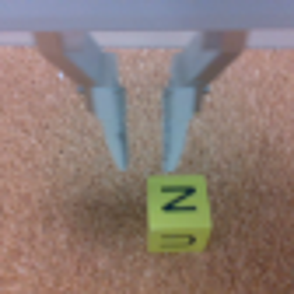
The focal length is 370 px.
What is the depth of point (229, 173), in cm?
26.1
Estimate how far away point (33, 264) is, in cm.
22.4
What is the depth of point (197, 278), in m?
0.219
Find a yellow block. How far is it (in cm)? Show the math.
Pixel: (176, 208)
Edge pixels: (180, 176), (180, 250)
Apparent size = 250 - 176 = 74 px
Actual size ≈ 4.3 cm
Depth = focal length * actual size / apparent size = 370 * 4.3 / 74 = 21.5 cm
